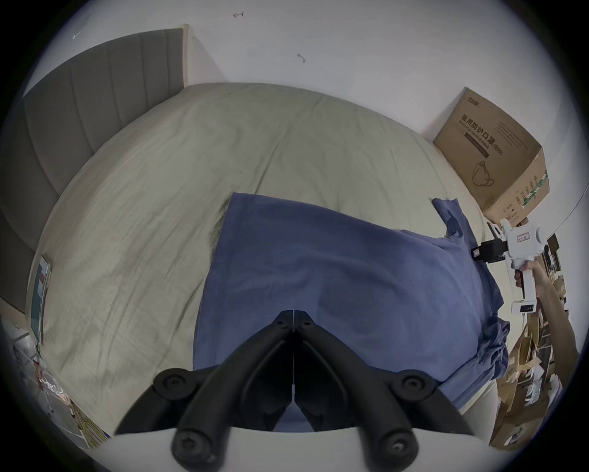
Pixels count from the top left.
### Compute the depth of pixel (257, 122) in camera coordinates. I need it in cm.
roughly 35.2 centimeters

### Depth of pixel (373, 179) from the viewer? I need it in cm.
roughly 30.9 centimeters

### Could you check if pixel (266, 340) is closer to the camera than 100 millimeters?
yes

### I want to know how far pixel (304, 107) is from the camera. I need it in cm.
roughly 46.8 centimeters

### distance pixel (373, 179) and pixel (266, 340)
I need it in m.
roughly 0.332 meters

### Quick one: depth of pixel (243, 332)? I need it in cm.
roughly 14.3 centimeters

